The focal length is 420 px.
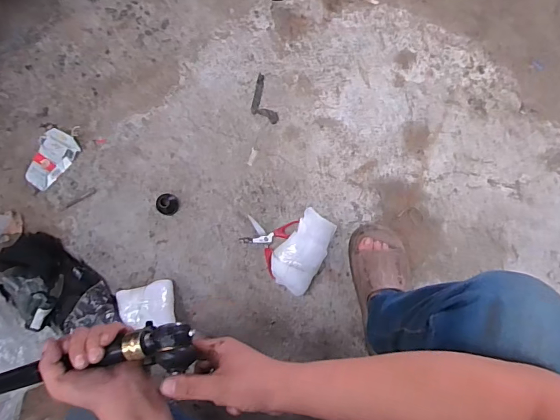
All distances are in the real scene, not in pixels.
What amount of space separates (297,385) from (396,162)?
603 millimetres

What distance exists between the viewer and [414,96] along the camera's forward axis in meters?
0.927

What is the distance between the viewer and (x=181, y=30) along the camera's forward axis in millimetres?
953

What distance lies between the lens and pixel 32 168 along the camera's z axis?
84.8cm

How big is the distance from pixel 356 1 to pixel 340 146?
13.68 inches

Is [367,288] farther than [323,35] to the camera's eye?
No

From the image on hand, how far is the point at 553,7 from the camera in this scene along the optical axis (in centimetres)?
98.1

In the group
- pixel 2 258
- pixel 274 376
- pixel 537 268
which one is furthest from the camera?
pixel 537 268

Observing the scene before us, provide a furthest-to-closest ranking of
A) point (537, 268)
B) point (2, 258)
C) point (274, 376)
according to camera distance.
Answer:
point (537, 268) > point (2, 258) > point (274, 376)

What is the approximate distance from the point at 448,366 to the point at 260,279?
20.40 inches

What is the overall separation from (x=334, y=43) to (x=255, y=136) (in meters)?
0.277

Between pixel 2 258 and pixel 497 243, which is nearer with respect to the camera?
pixel 2 258

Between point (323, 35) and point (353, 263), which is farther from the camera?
point (323, 35)

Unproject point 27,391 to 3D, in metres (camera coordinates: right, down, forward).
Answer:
(-0.474, 0.340, 0.766)

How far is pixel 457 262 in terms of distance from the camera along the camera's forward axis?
0.867 meters

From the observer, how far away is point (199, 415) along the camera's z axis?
79.2 centimetres

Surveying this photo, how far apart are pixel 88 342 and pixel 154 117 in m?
0.569

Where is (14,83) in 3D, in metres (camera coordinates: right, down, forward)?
(-0.555, -0.263, 0.877)

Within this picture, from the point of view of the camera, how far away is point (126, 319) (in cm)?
75.7

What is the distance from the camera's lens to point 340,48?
947mm

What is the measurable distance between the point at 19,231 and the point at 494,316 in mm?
846

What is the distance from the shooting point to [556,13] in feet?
3.210

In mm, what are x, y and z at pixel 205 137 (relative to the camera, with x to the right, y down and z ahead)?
(-160, -153, 901)
